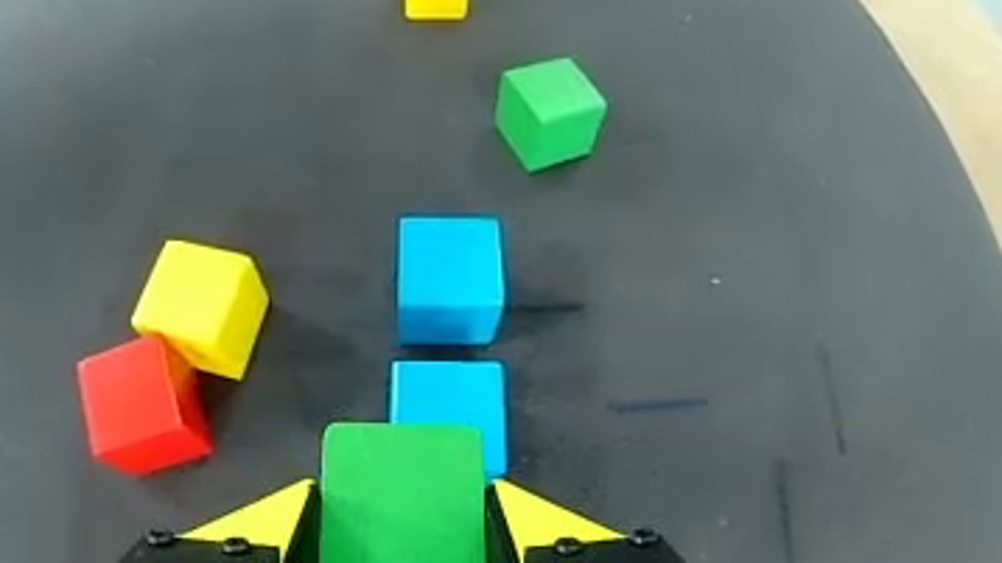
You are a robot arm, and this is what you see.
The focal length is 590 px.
(1) If this photo were rotated 360 degrees, which side would the red cube at column 141, row 399 be on, left or right? Format: JSON
Solution: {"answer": "left"}
(2) Which side edge of the image is the blue cube at column 452, row 264 not nearer to than the red cube at column 141, row 399, right or left? Format: JSON
Solution: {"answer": "left"}
(3) First claim: the red cube at column 141, row 399 is nearer the camera than the green cube at column 401, row 488. Second claim: the green cube at column 401, row 488 is nearer the camera than the red cube at column 141, row 399. Which is false, the second claim or the first claim? Format: JSON
Solution: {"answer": "the first claim"}
(4) To protect a centred gripper from the yellow cube at column 202, row 301, on which side should a bumper pad go, right or left? Format: JSON
Solution: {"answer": "left"}
(5) Turn the image upside down: which of the red cube at column 141, row 399 or the blue cube at column 452, row 264 would now appear lower? Format: JSON
Solution: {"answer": "the blue cube"}
(6) Looking at this photo directly, which side of the picture is the yellow cube at column 202, row 301 on, left or right? Format: JSON
Solution: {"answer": "left"}
